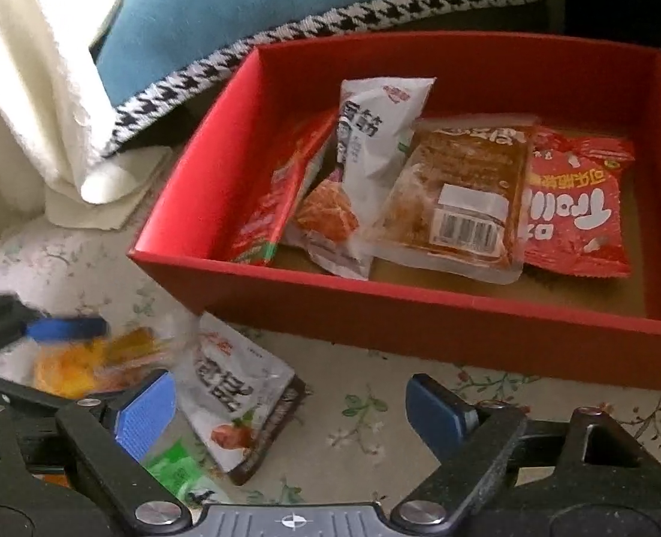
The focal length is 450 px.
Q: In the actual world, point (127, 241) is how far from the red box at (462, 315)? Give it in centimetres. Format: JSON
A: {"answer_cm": 26.5}
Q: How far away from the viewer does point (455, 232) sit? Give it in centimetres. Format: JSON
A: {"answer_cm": 21.1}
